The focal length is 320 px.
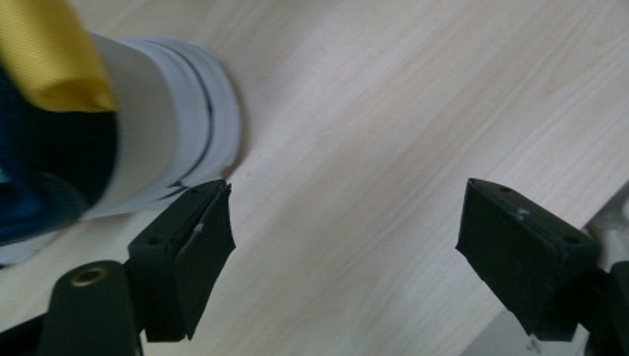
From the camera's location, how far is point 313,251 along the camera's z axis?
0.601 feet

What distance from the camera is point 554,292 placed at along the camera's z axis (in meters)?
0.07

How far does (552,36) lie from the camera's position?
0.18 meters

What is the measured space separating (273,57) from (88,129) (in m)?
0.11

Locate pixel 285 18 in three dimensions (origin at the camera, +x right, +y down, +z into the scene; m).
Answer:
(-0.016, -0.087, 0.174)

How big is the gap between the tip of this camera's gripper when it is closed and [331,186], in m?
0.07

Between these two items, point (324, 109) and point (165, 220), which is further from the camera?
point (324, 109)

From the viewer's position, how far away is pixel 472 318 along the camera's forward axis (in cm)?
18.9

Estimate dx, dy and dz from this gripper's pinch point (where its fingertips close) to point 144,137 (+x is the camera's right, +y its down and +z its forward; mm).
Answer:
(-71, -22, 1)

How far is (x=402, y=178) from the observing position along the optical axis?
0.18 metres

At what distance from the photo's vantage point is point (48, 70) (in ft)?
0.21

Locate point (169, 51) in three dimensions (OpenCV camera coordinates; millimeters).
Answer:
(-63, -56, 140)

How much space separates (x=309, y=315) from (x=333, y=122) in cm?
11.1

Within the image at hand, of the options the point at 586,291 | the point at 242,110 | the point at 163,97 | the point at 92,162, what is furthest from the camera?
the point at 242,110

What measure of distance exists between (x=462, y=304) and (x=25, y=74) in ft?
0.70

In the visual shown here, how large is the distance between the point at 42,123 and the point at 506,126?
206 mm

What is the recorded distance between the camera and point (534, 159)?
185 millimetres

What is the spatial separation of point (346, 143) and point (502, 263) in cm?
11.2

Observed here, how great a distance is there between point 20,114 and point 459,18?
0.20m

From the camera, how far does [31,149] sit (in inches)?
3.10

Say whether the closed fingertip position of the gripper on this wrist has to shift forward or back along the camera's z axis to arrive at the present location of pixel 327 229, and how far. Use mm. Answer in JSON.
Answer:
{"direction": "forward", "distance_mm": 69}

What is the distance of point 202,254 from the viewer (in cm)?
7.6

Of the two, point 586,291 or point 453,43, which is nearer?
point 586,291

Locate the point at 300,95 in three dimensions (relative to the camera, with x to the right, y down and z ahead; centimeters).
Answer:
(-0.8, -4.5, 17.7)

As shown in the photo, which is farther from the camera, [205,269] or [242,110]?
[242,110]

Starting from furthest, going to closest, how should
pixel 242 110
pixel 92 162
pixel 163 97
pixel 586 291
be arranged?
pixel 242 110 → pixel 163 97 → pixel 92 162 → pixel 586 291

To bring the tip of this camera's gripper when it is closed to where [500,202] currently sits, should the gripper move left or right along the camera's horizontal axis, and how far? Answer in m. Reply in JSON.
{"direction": "right", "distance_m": 0.038}
